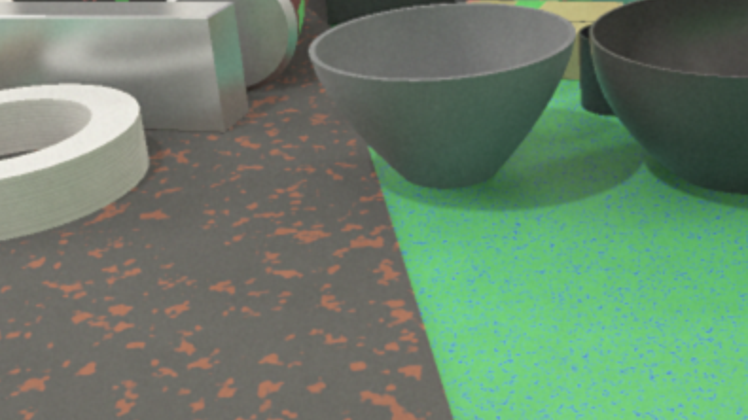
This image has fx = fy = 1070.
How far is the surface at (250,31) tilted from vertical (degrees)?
0°
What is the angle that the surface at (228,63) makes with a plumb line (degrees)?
0°
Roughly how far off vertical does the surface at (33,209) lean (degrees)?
0°
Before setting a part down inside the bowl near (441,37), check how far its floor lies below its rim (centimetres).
5.1 centimeters
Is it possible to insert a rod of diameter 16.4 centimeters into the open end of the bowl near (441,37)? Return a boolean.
false
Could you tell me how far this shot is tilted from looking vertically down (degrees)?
65°
